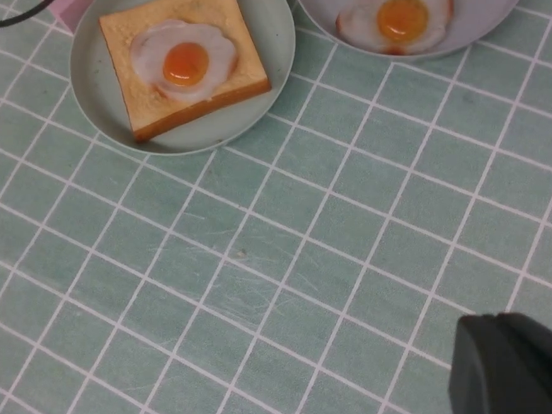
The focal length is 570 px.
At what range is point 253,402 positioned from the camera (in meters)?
0.395

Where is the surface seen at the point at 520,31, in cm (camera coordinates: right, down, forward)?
(19.2, -13.8, 45.9)

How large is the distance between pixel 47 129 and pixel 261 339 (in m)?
0.260

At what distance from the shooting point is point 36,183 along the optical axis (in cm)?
47.6

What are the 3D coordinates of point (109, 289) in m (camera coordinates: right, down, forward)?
(-0.128, 0.064, 0.437)

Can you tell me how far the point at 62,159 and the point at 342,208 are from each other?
23.8 cm

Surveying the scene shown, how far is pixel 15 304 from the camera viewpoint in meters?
0.443

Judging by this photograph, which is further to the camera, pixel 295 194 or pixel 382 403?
pixel 295 194

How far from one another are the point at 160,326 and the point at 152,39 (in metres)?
0.234

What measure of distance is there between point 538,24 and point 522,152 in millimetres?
110

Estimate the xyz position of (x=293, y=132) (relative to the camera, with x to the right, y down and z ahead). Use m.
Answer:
(0.014, -0.059, 0.458)

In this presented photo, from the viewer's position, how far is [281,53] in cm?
47.6

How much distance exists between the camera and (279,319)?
1.349ft

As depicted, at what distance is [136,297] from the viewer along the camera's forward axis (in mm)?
432

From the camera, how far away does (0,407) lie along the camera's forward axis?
419 millimetres

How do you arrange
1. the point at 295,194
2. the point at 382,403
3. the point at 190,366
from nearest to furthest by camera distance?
the point at 382,403 < the point at 190,366 < the point at 295,194

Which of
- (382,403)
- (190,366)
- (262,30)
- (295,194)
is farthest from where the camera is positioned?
(262,30)

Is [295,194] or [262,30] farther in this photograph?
[262,30]

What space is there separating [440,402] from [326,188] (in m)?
0.171

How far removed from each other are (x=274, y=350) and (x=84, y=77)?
11.03 inches

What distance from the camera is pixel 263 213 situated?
44.0 cm

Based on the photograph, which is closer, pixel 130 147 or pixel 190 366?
pixel 190 366

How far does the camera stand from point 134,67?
46.9 centimetres
